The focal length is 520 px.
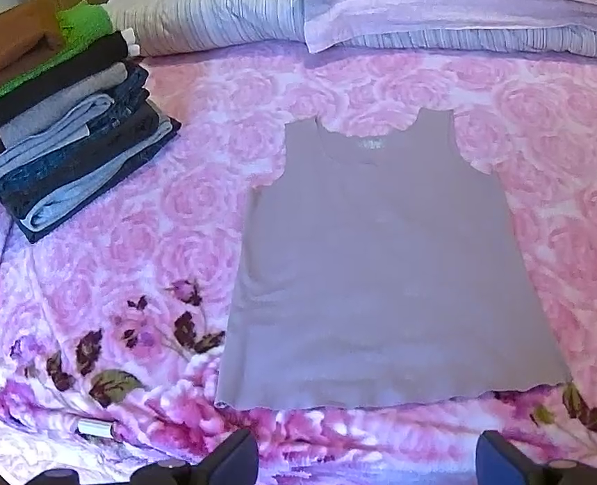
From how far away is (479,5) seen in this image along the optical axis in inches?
34.17

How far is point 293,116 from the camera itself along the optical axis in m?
0.889

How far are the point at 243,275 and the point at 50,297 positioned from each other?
0.294m

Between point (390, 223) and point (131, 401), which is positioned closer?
point (131, 401)

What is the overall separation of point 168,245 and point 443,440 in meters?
0.454

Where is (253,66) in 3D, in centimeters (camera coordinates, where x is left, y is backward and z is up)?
(10.1, -103.2, 37.0)

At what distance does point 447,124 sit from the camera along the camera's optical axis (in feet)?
2.625

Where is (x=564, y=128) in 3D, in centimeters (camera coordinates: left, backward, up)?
(-43.2, -75.8, 20.4)

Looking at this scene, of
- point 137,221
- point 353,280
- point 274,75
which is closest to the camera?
point 353,280

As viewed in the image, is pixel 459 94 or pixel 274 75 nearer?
pixel 459 94

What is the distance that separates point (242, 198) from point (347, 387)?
0.349 metres

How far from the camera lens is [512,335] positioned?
529mm

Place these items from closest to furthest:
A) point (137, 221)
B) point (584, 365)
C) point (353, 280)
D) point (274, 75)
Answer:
1. point (584, 365)
2. point (353, 280)
3. point (137, 221)
4. point (274, 75)

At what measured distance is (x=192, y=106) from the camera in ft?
3.197

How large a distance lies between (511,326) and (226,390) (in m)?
0.329

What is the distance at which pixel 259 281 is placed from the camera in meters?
0.647

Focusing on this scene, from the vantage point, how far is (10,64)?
0.615 m

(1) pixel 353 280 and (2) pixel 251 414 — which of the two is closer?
(2) pixel 251 414

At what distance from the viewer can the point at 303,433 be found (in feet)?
1.702

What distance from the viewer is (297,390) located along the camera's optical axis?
0.538m

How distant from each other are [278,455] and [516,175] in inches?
20.07

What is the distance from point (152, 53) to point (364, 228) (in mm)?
759

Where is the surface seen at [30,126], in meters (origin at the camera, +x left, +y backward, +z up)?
(0.408, -0.695, 0.185)
